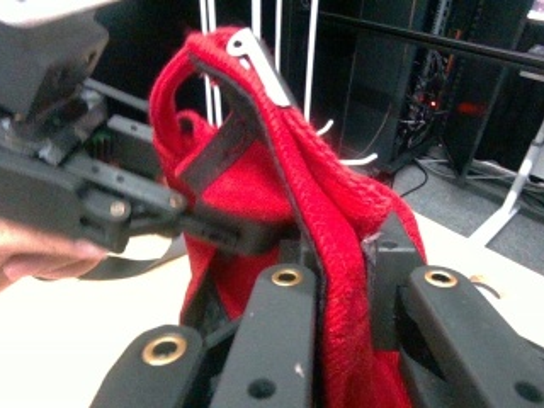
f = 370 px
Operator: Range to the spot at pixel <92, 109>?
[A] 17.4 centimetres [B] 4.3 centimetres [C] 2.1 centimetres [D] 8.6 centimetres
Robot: A
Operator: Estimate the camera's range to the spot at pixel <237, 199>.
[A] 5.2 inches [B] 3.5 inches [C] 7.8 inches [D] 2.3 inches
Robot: A
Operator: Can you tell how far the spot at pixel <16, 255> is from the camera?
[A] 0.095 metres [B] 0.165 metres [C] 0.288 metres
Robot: B
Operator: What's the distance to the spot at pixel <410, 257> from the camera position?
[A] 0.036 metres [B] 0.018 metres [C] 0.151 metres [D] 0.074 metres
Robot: D
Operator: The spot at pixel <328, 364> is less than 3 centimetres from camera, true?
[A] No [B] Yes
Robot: A
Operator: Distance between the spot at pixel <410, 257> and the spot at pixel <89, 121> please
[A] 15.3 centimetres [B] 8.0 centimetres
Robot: A
